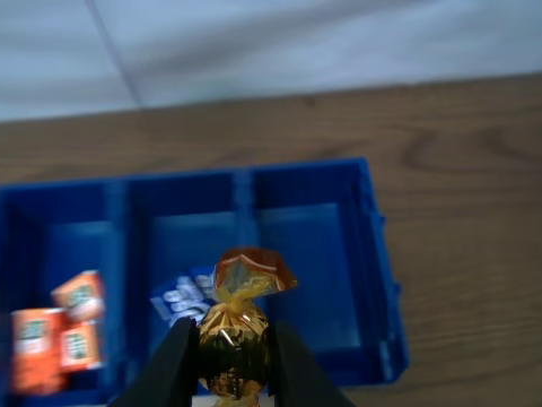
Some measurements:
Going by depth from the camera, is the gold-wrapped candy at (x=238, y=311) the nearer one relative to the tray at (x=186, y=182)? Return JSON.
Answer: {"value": true}
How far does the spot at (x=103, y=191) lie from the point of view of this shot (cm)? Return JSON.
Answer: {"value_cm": 29.4}
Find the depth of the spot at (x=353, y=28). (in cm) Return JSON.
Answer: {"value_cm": 34.3}
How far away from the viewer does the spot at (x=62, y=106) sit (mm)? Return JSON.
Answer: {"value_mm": 377}
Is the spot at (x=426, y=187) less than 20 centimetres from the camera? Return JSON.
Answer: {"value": false}
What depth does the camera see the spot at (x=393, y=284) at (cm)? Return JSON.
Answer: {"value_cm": 26.5}
